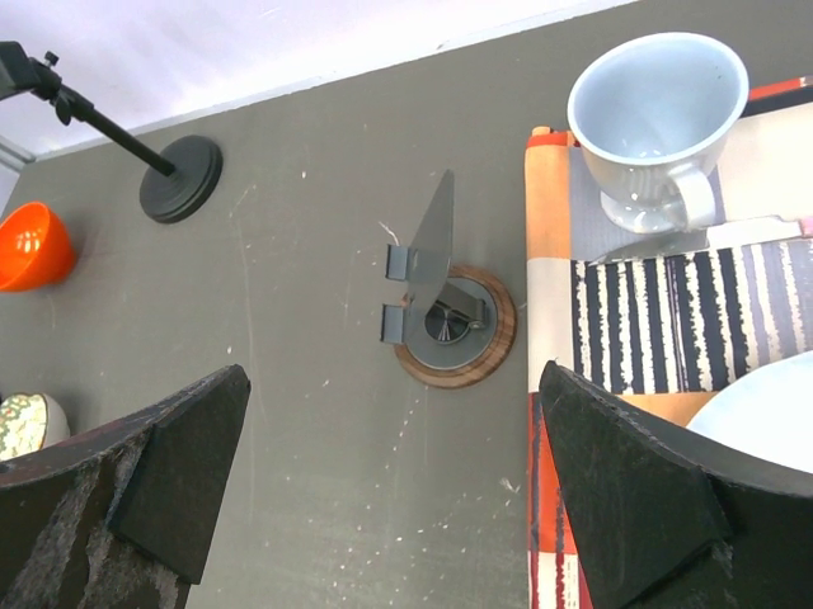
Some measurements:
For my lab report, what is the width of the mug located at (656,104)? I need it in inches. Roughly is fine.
3
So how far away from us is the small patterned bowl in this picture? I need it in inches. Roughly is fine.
19
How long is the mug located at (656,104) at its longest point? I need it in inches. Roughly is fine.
5
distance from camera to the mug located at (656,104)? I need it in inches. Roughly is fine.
12
